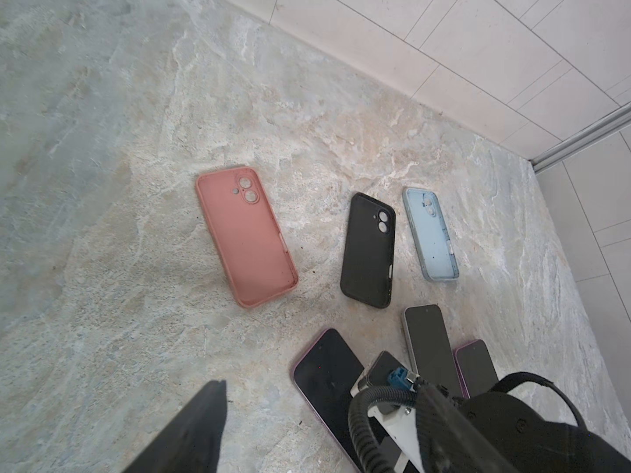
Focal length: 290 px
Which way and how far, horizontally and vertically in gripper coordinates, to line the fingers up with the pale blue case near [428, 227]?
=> 18.3 cm to the right; 13.1 cm down
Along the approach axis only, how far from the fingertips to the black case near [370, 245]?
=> 29.6 cm
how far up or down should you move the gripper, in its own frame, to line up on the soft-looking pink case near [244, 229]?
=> 6.4 cm down
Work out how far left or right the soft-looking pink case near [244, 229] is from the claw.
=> 8.4 cm to the left
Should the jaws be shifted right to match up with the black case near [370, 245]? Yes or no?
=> Yes
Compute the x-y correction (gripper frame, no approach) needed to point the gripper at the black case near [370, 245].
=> 7.2 cm to the right; 11.9 cm down
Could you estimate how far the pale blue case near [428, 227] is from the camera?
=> 48.8 cm
